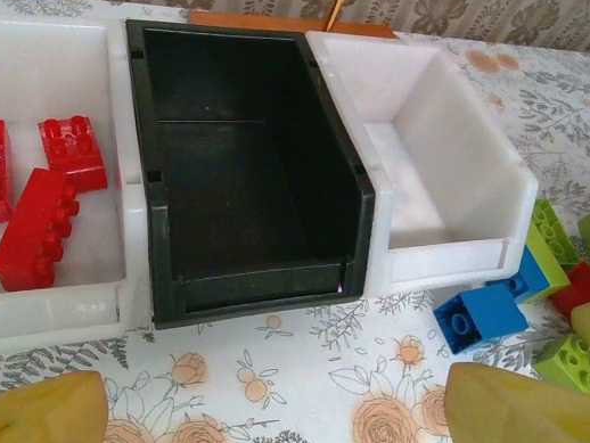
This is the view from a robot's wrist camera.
For the white bin located at (x=132, y=238) to end up horizontally centred in the image, which way sideways does it need to move?
Right

If the robot picked up the white bin located at (x=132, y=238), would it need to carry it left or right to reach the black bin located at (x=242, y=284)?
Right

